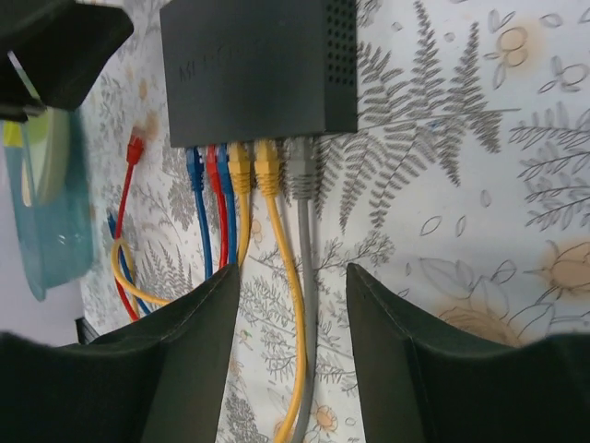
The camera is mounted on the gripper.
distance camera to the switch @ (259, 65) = 19 cm.
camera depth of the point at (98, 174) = 51 cm.
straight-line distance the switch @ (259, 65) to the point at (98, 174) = 41 cm.
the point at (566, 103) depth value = 12 cm.
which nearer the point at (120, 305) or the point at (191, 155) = The point at (191, 155).
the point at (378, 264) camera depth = 18 cm.
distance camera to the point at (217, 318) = 11 cm.
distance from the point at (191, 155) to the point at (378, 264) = 17 cm.
